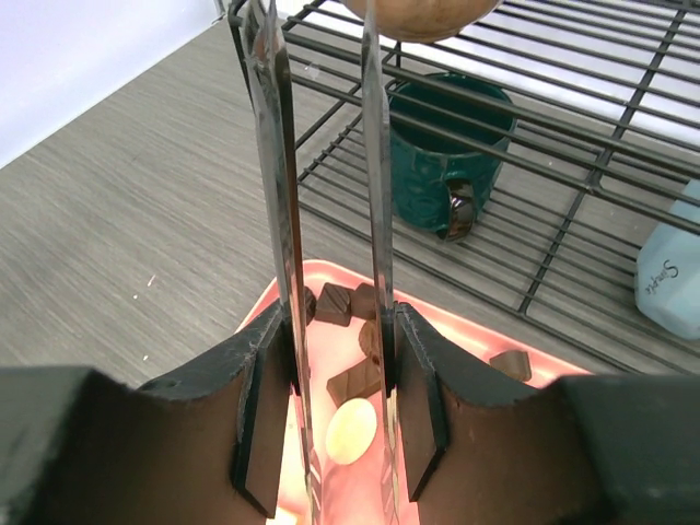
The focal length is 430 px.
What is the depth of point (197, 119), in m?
0.46
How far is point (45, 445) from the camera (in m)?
0.03
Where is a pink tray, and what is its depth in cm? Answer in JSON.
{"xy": [351, 492], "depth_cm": 25.1}
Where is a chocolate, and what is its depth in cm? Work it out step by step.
Position in the image: (334, 301)
Opposite edges: (331, 322), (339, 286)
Apparent size = sqrt((339 - 331)^2 + (322 - 286)^2) = 37 px
Real size ≈ 2.7 cm
Depth = focal length * real size / apparent size = 430 * 2.7 / 37 = 31.4 cm
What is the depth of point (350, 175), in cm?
38.7
